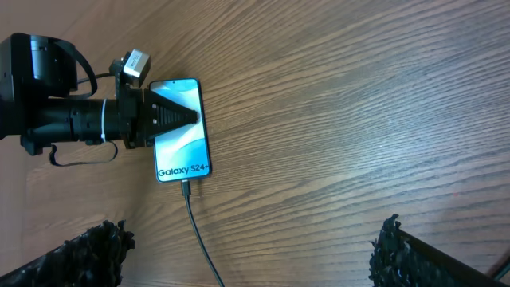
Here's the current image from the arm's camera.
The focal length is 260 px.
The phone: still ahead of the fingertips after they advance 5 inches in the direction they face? Yes.
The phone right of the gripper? No.
